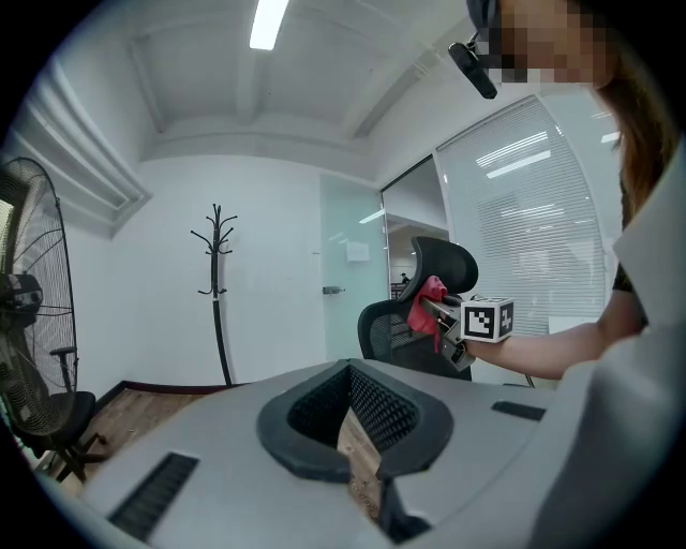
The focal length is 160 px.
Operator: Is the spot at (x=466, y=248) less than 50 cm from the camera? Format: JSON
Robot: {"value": false}
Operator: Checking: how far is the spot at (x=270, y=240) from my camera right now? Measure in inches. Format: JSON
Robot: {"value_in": 57.5}
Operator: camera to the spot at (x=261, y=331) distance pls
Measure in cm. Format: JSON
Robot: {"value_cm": 139.0}
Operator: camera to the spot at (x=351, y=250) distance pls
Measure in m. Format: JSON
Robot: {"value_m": 1.786}
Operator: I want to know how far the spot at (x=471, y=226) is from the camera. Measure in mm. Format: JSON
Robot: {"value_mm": 1068}
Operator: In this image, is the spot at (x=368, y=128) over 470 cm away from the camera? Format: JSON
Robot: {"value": false}
